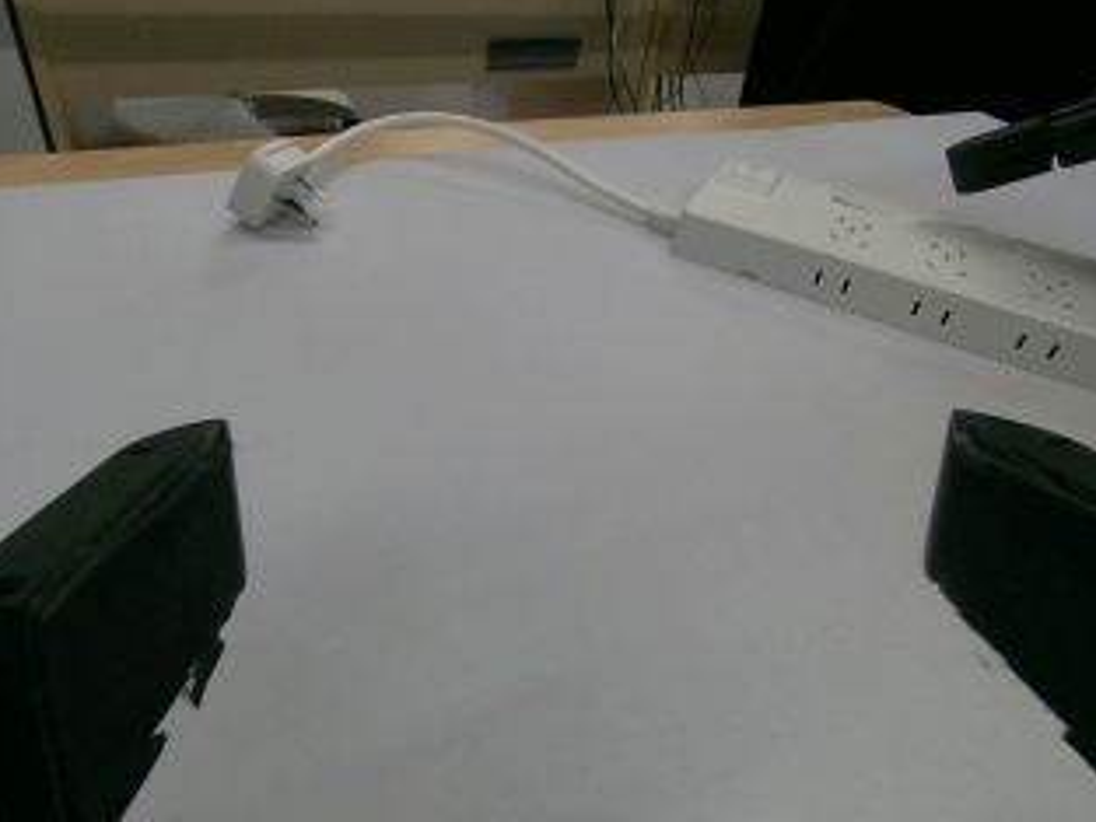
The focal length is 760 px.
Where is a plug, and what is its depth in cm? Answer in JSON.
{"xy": [264, 194], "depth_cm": 34.5}
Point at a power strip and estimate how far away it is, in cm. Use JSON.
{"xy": [1048, 309], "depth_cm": 32.3}
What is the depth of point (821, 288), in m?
0.35
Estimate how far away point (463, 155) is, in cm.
45.6
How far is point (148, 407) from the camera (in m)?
0.26
